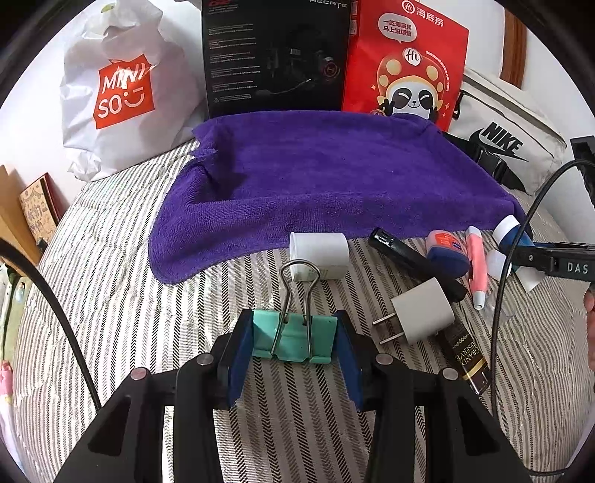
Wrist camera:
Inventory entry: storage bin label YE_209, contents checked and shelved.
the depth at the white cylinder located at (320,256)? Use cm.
12.4 centimeters.

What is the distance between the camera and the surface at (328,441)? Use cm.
8.3 centimeters.

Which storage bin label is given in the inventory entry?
The storage bin label is YE_209.

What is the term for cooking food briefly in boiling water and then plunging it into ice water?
Blanching

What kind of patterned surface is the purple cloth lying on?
A striped fabric surface

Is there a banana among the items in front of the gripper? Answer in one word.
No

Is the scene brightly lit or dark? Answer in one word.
Bright

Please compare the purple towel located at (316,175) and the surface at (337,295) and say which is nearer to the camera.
The surface at (337,295).

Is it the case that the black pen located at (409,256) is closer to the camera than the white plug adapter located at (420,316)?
No.

